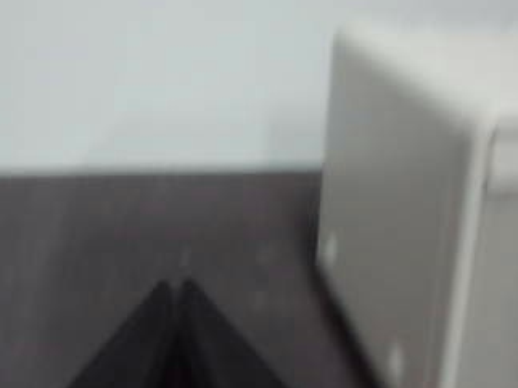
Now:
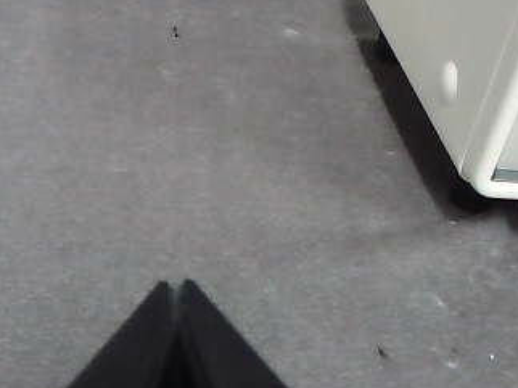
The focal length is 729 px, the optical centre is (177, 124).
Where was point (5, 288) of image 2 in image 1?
out of view
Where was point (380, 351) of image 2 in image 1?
out of view
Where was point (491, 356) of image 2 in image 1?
out of view
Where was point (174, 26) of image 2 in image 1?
hidden
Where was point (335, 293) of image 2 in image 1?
out of view
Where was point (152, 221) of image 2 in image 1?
out of view
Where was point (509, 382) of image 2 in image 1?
out of view
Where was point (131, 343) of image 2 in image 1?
on the gripper
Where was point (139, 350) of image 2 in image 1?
on the gripper
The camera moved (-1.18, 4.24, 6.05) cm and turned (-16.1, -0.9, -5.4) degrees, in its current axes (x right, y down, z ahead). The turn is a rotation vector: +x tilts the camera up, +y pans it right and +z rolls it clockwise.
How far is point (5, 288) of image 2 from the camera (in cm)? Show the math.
Same point in image 1: out of view, so can't triangulate
Estimated depth: about 27.8 cm
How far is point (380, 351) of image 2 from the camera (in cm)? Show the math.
Same point in image 1: out of view, so can't triangulate
Estimated depth: about 26.8 cm
